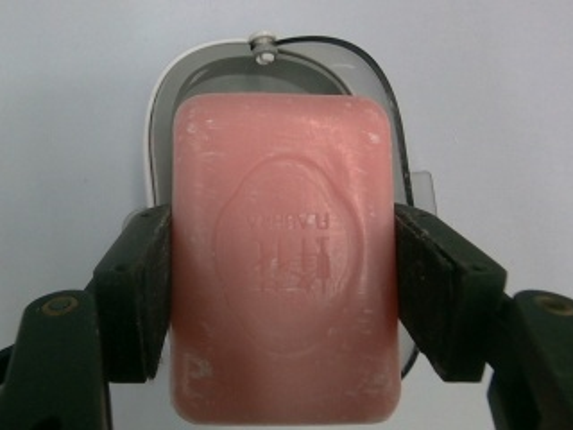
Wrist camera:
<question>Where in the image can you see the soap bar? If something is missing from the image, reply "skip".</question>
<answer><283, 260></answer>
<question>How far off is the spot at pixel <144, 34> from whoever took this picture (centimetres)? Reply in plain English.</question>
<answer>The camera is separated from the spot at pixel <144, 34> by 17.4 centimeters.</answer>
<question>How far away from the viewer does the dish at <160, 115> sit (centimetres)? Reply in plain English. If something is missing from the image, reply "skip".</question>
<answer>The dish at <160, 115> has a depth from the camera of 16.8 centimeters.</answer>
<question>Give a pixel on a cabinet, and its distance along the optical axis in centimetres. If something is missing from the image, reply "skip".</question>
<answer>skip</answer>
